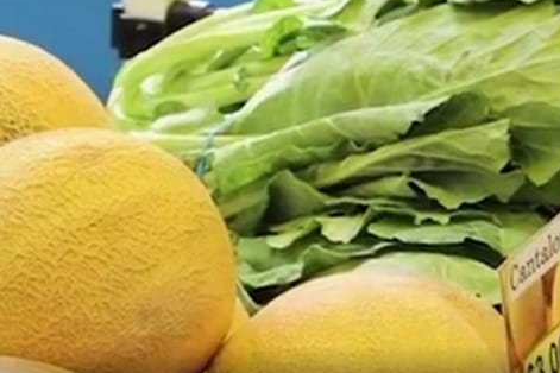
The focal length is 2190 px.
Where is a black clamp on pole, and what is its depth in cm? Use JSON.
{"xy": [152, 30], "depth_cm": 133.4}
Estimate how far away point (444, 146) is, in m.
0.892
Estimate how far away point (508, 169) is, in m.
0.889
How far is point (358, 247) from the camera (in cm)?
86.8
